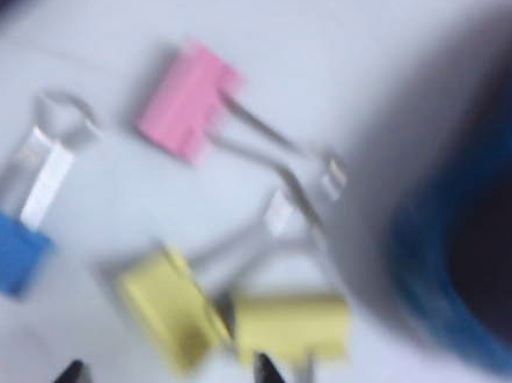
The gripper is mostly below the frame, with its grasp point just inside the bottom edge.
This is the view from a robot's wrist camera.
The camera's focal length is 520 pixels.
Right now, the pink clip seen at [184, 109] is 6 cm from the gripper tips.
The separation between the fingertips and the yellow clip seen at [161, 293] measures 3 cm.
